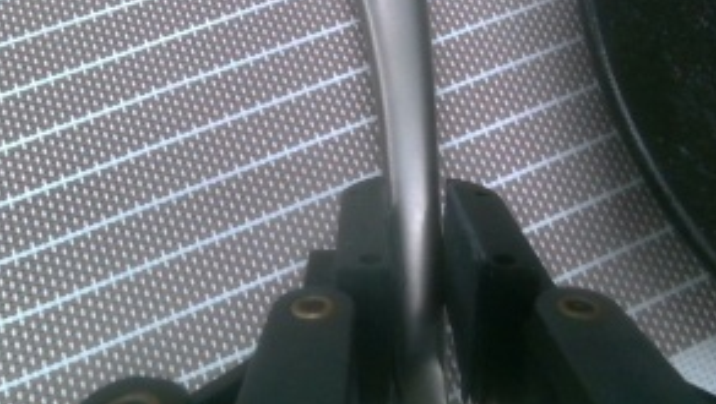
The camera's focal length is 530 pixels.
please estimate depth for the metal utensil handle at <393, 55>
Answer:
11.1 cm from the camera.
how far is the surface at <25, 356> from the metal utensil handle at <393, 55> in real life
Answer:
10.0 cm
Tell me the distance from the camera to the surface at <25, 356>.
Answer:
11.2 cm, roughly.
How far into the scene is the surface at <25, 211>, counting from the camera?
Answer:
11.9 cm.
Tell me how far into the scene the surface at <82, 8> sits, measured from the camera.
Answer:
That's 13.0 cm.
what depth is the surface at <413, 302> at
Answer:
About 9.3 cm from the camera.
